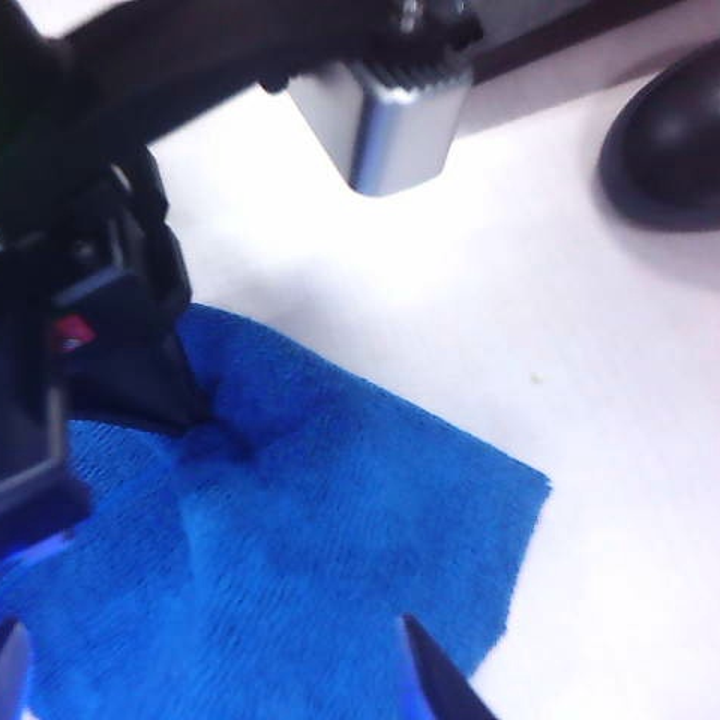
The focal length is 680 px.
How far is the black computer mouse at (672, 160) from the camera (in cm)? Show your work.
Actual span ≈ 5.2 cm
Opposite edges: (672, 66), (672, 231)
Span in pixels = 231 − 66 = 165 px
Depth = focal length × actual span / span in pixels = 680 × 5.2 / 165 = 21.4 cm
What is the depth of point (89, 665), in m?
0.193
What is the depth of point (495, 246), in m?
0.237
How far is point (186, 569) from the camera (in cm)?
19.3
